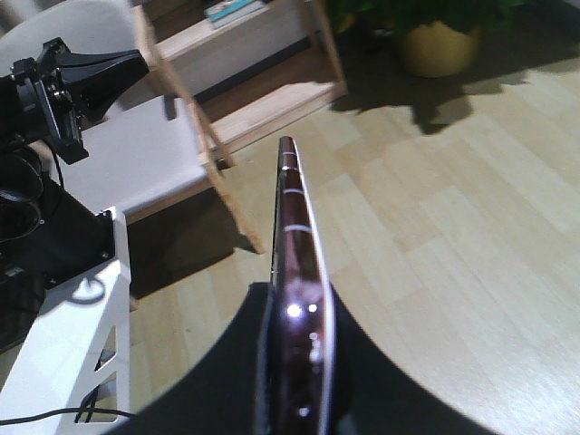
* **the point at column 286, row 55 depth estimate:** 191 cm
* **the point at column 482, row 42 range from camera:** 172 cm
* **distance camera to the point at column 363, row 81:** 179 cm
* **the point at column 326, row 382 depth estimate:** 7 cm
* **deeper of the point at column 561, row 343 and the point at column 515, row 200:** The point at column 515, row 200
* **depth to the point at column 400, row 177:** 146 cm
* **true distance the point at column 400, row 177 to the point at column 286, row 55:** 80 cm
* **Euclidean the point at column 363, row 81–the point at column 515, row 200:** 78 cm
